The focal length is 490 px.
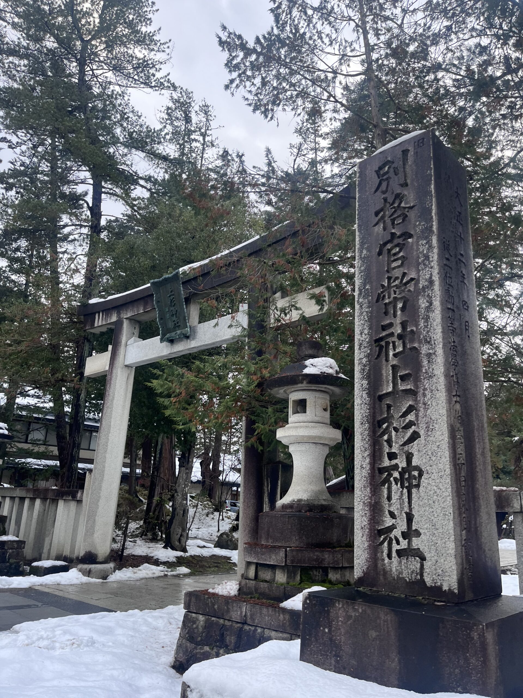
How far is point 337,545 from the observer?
15.8 ft

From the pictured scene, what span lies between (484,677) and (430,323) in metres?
1.87

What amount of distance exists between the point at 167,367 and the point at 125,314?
3.70 metres

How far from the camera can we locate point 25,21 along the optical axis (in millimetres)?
14664

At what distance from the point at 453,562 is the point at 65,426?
13.9 meters

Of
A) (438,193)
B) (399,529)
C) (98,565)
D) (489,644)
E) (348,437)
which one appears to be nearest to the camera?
(489,644)

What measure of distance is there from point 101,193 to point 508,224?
12.6 metres

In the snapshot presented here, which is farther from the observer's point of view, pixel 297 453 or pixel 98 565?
pixel 98 565

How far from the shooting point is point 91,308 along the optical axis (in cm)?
1152

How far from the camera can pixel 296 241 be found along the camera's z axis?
6.86 metres

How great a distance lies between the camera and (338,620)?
8.71ft

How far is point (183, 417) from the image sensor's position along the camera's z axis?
7031mm

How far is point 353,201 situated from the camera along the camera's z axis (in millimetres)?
6727

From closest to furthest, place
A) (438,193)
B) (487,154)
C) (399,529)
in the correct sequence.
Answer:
(399,529)
(438,193)
(487,154)

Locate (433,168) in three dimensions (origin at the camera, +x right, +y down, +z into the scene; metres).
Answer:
(1.21, -1.27, 3.47)

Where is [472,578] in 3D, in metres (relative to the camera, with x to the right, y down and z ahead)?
(1.16, 1.26, 2.72)

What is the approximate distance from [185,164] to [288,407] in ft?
37.9

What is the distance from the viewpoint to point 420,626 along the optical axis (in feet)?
7.69

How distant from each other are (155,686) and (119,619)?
217 cm

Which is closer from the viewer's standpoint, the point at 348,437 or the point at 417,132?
the point at 417,132

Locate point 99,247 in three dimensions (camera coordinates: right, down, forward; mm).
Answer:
(-4155, -2594, 12711)

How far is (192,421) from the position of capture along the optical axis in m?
6.96

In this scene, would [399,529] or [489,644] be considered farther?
[399,529]
